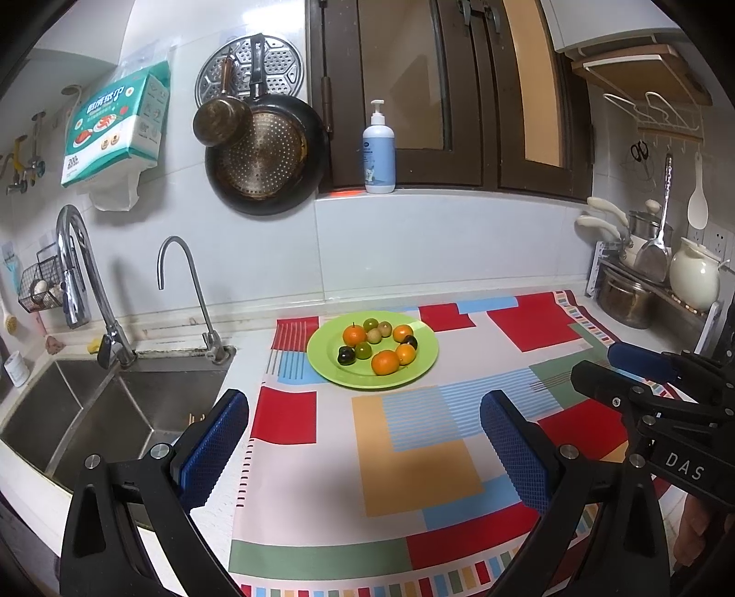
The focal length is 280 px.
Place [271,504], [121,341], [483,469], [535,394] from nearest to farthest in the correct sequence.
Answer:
[271,504], [483,469], [535,394], [121,341]

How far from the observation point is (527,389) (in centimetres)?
36.9

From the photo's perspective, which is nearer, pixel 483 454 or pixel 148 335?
pixel 483 454

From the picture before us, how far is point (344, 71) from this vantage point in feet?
1.377

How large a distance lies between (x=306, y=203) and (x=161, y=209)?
31.3 cm

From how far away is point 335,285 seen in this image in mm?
570

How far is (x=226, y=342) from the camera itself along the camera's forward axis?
0.535 metres

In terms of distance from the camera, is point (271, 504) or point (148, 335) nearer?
point (271, 504)

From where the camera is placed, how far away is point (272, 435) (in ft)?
1.061

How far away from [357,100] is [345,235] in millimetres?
292

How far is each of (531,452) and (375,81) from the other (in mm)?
662

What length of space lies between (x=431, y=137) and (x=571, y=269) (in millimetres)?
501

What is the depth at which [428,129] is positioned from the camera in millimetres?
517

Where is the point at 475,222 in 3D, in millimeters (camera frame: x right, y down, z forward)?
(230, -184, 534)

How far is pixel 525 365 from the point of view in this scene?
0.418 m

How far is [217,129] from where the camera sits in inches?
12.60

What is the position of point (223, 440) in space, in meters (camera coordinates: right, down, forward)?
(-0.050, 0.046, 0.083)
